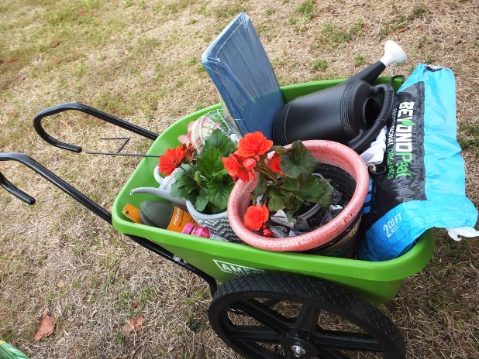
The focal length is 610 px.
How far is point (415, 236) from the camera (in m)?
1.251
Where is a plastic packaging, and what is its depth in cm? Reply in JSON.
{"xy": [418, 169], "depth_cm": 137.2}
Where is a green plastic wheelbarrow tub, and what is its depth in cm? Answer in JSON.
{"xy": [256, 258], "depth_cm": 132.1}
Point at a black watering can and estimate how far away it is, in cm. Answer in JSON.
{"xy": [341, 108], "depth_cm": 153.8}
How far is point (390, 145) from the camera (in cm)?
146.5
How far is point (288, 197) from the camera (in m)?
1.335
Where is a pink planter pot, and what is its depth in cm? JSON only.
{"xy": [321, 233], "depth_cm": 126.2}
